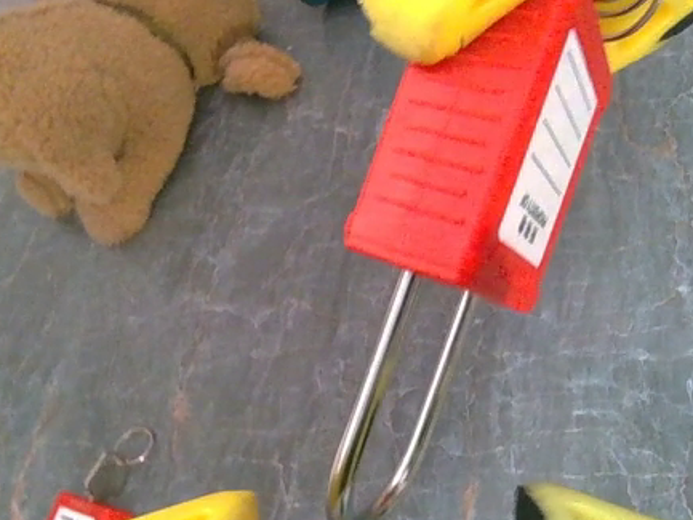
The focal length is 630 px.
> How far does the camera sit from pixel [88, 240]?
18.0 inches.
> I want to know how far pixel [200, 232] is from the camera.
16.2 inches.
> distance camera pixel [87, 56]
15.1 inches.
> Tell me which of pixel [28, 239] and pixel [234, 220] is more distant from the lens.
Pixel [28, 239].
